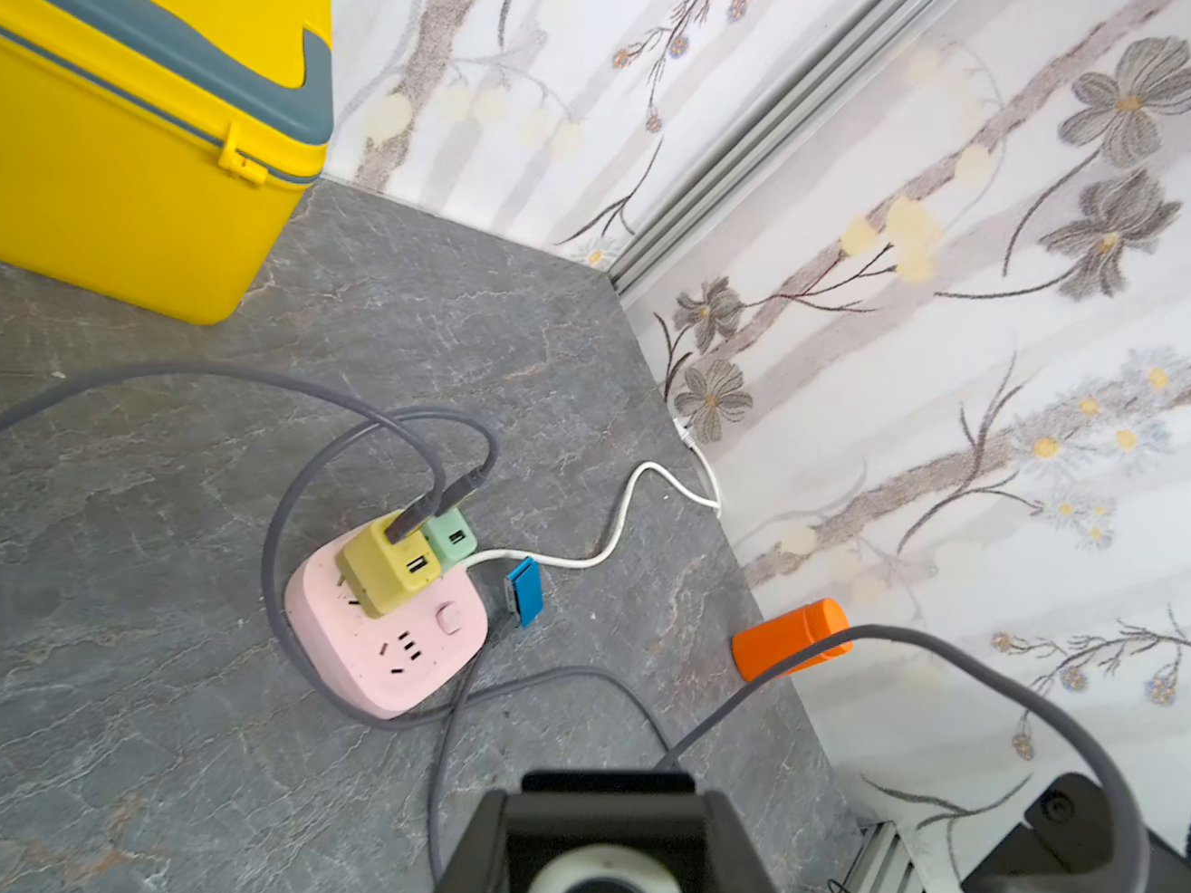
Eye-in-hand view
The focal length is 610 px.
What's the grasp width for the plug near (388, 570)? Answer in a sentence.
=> To fit around the plug near (388, 570), the fingers should spread 0.047 m.
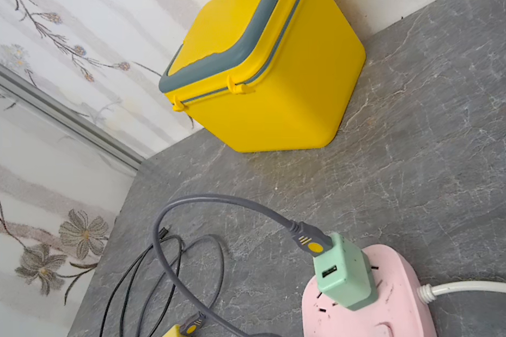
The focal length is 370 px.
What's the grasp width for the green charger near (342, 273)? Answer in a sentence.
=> To fit around the green charger near (342, 273), the fingers should spread 0.053 m.
